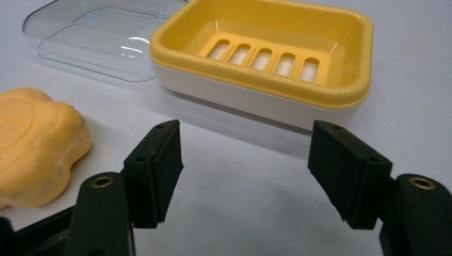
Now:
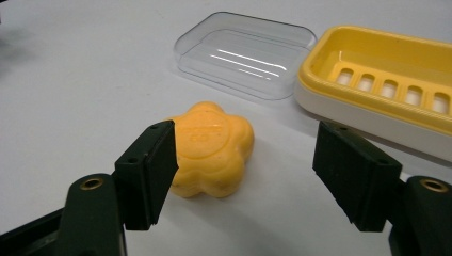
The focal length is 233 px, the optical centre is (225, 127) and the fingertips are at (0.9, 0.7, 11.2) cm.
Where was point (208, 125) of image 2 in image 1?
[3, 117]
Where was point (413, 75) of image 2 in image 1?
[286, 41]
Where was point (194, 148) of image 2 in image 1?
out of view
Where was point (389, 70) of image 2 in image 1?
[265, 38]
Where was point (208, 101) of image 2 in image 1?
[25, 88]
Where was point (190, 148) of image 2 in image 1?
out of view
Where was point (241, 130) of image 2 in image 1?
[50, 120]
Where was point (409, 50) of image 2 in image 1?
[279, 14]
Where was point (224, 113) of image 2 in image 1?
[42, 100]
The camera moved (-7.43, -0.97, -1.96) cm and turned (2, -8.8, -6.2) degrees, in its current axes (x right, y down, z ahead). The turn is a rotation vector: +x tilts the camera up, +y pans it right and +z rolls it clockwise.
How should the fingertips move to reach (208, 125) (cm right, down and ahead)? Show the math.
Match in image 1: (3, 117)
Lens distortion: small
Corrected for the turn = (3, 117) rotated by (-2, 8.8, 6.2) degrees = (65, 107)
Shift in x = 65 − 208 = -143 px
Pixels from centre = 65 − 225 = -160 px
Depth = (focal length × move right − pixels from centre × move ahead) ÷ shift = (233 × (-7.43) − (-160) × (-1.96)) ÷ (-143) = (-1731.19 − 313.6) ÷ (-143) = -2044.79 ÷ (-143) = 14.3 cm
Right of the camera = (x − centre x) × depth ÷ focal length = (208 − 225) × 14.3 ÷ 233 = -1.0 cm
Down from the camera = (y − centre y) × depth ÷ focal length = (125 − 127) × 14.3 ÷ 233 = -0.1 cm
From the fingertips = (right, down, depth) − fingertips = (-1.0, -0.1, 14.3) − (0.9, 0.7, 11.2) = (-1.9, -0.8, 3.1) cm
Between the fingers? no
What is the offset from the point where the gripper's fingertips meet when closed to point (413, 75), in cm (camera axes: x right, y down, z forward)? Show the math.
Match in image 1: (286, 41)
Lens distortion: small
Corrected for the turn = (286, 41) rotated by (-2, 8.8, 6.2) degrees = (334, 55)
Shift in x = 334 − 413 = -79 px
Pixels from centre = 334 − 225 = 109 px
Depth = (focal length × move right − pixels from centre × move ahead) ÷ shift = (233 × (-7.43) − 109 × (-1.96)) ÷ (-79) = (-1731.19 − (-213.64)) ÷ (-79) = -1517.55 ÷ (-79) = 19.2 cm
Right of the camera ≈ 15.7 cm
Down from the camera ≈ -4.4 cm
From the fingertips = (right, down, depth) − fingertips = (15.7, -4.4, 19.2) − (0.9, 0.7, 11.2) = (14.8, -5.1, 8.0) cm
Between the fingers? no
